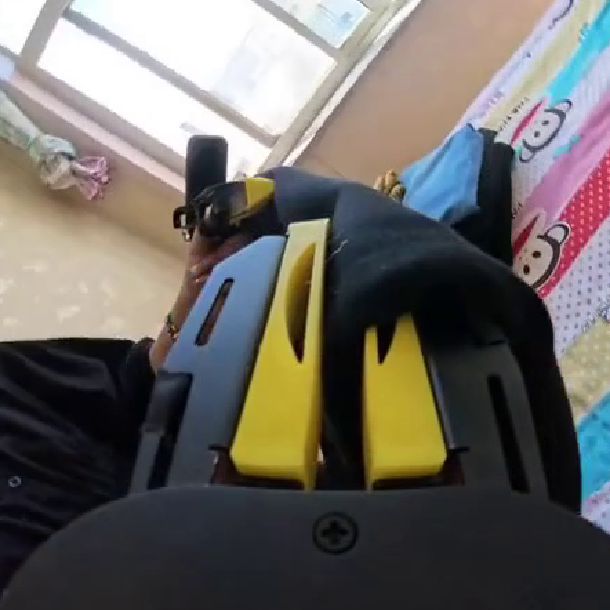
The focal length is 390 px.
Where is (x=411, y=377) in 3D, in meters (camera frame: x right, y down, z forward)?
(0.021, 0.015, 0.076)

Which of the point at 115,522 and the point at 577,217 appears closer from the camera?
the point at 115,522

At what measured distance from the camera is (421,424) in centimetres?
6.9

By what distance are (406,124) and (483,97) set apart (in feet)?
1.540

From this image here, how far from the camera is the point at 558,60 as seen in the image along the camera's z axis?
77.8 centimetres

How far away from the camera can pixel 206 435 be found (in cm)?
6.9

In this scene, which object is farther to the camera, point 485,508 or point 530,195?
point 530,195

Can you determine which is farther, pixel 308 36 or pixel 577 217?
pixel 308 36

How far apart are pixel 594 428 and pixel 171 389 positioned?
0.604m

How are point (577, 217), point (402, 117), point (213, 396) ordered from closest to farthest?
point (213, 396), point (577, 217), point (402, 117)

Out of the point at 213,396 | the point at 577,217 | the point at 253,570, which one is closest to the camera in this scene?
the point at 253,570

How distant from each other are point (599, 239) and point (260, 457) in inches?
28.62

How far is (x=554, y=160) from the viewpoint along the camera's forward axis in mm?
706

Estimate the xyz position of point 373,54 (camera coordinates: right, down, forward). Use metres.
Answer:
(0.271, -1.003, 1.328)

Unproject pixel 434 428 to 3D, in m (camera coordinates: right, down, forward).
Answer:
(0.023, 0.023, 0.068)

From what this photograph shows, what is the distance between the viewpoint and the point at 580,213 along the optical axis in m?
0.608

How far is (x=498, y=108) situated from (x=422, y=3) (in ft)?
2.313

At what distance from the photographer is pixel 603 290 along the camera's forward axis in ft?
1.701

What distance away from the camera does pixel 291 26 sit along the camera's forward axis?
142.8 centimetres

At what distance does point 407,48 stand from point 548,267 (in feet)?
3.870

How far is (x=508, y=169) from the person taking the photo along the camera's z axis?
0.816 metres

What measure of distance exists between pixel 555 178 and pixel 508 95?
40.8 cm

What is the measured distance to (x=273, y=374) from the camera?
78mm
